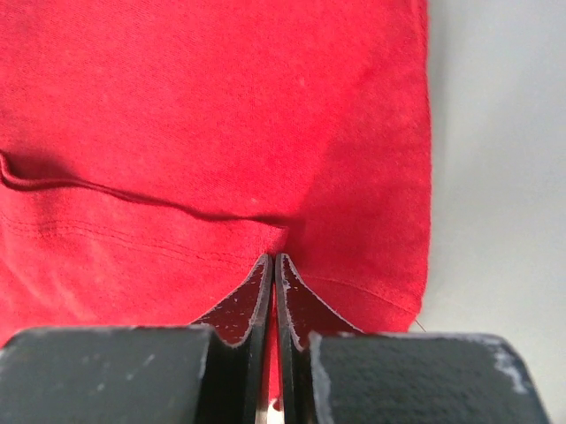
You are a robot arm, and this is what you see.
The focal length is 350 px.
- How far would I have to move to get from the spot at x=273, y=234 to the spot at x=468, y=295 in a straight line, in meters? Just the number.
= 0.09
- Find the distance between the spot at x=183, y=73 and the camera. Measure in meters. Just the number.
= 0.14
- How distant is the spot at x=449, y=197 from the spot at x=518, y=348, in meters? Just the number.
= 0.08
